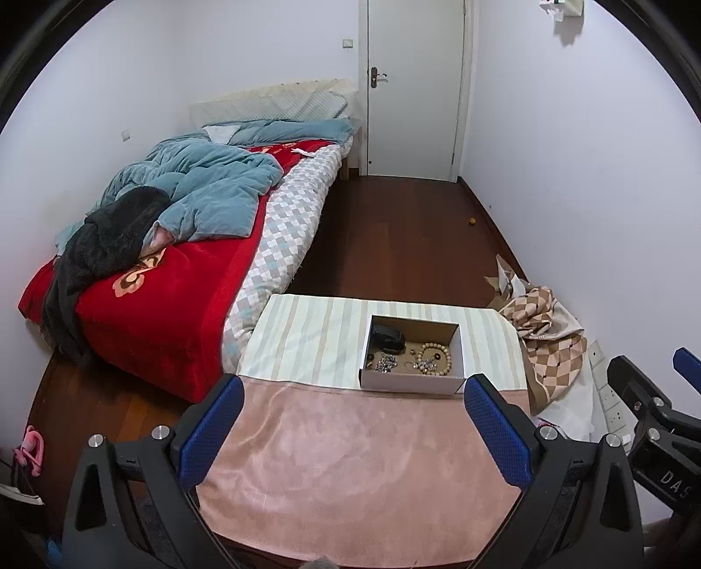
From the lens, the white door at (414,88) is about 168.0 centimetres away.
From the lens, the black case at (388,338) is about 49.9 centimetres away.
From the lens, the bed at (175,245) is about 71.8 centimetres away.
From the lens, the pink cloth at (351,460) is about 37.8 centimetres away.
